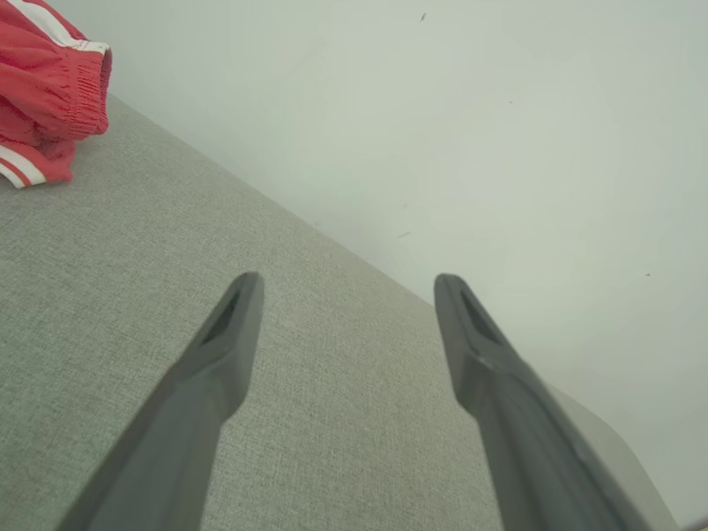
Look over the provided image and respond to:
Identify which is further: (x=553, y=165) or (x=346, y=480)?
(x=553, y=165)

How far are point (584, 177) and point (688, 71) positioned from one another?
18.3cm

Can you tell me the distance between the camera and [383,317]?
410 millimetres

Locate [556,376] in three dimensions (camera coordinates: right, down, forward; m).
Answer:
(0.388, 0.211, 0.859)

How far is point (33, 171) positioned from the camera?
0.767 feet

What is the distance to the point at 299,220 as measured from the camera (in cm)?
46.1

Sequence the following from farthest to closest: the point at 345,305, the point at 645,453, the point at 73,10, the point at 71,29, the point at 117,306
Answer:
the point at 645,453 → the point at 73,10 → the point at 345,305 → the point at 71,29 → the point at 117,306

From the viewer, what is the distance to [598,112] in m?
0.59

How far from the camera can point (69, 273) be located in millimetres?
221

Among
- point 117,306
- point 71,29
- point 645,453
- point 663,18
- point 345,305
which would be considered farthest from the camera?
point 645,453

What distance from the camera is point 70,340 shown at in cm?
19.9

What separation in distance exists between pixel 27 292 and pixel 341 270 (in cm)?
27.1

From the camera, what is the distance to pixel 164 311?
0.24m

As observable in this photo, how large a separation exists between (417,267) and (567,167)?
0.868 feet

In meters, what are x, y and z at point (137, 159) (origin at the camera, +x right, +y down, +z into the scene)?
(-0.175, -0.086, 0.336)

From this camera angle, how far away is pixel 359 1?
504mm

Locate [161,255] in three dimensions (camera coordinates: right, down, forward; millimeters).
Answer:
(-124, -7, 272)

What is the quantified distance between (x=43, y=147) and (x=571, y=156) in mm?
633

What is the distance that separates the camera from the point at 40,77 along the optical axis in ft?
0.69

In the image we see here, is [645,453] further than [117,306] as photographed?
Yes

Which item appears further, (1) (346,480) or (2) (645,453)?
(2) (645,453)

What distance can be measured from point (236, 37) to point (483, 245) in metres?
0.47

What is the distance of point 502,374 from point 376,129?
55.1 cm
